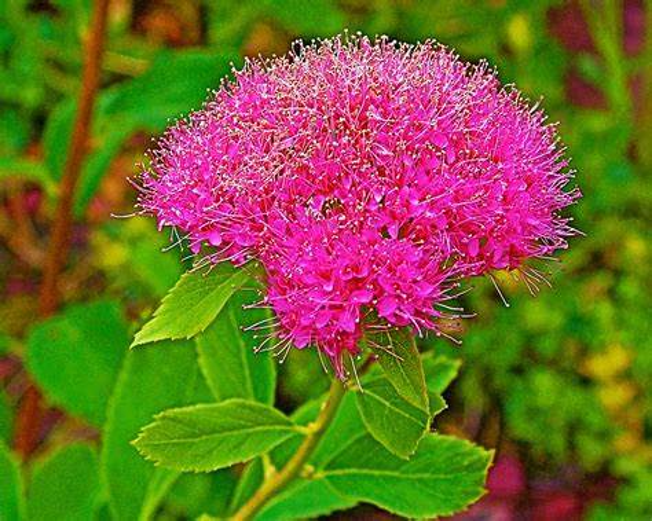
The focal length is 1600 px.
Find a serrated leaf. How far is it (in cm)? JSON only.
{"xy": [213, 435], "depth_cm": 19.0}
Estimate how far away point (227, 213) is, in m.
0.176
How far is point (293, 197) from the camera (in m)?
0.173
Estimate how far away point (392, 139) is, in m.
0.176
